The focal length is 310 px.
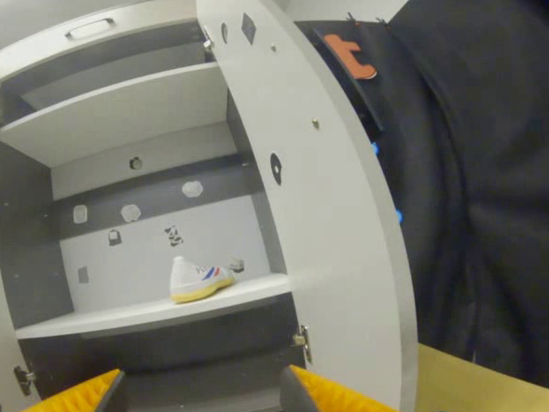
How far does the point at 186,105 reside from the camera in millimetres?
628

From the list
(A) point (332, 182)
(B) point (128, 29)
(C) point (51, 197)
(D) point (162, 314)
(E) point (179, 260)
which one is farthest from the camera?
(C) point (51, 197)

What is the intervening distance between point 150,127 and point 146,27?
289 mm

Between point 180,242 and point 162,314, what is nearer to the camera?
point 162,314

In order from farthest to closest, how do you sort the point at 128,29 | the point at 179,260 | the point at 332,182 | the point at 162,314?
the point at 128,29
the point at 179,260
the point at 162,314
the point at 332,182

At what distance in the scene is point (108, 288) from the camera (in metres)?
0.61

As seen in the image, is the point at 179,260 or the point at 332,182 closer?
the point at 332,182

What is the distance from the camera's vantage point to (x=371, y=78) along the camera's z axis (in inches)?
37.39

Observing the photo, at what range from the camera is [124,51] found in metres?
0.55

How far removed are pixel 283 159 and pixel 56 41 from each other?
622 mm

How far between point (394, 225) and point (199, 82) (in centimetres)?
52.9

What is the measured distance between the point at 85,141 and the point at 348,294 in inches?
27.11

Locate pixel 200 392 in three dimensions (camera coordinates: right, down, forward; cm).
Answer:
(-11.5, 38.2, 43.1)

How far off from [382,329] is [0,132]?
0.72 m

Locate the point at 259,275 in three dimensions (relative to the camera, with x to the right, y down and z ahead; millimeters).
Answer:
(-32, 183, 682)

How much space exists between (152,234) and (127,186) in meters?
0.15

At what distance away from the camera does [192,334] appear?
611mm

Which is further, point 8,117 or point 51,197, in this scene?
point 51,197

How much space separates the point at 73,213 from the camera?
0.64 meters

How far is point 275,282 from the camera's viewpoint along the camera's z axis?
43.1 cm

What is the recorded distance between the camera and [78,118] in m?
0.51

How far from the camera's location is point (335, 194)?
0.749 feet

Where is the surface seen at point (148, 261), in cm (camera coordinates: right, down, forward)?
(-29.4, 14.6, 64.7)
